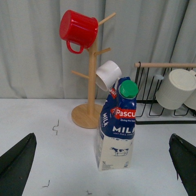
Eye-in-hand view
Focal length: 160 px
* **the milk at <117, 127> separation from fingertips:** 20.1 cm.
